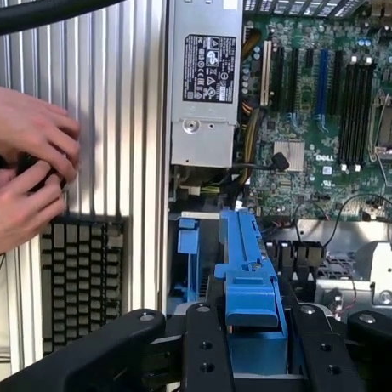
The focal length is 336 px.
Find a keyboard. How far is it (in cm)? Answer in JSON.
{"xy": [81, 281], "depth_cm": 50.6}
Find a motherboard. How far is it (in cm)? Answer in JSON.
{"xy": [349, 111], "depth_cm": 48.3}
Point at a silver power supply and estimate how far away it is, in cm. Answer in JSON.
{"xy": [201, 86], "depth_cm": 33.2}
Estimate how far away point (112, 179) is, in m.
0.52
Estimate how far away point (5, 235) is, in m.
0.41
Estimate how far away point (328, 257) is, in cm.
51.9
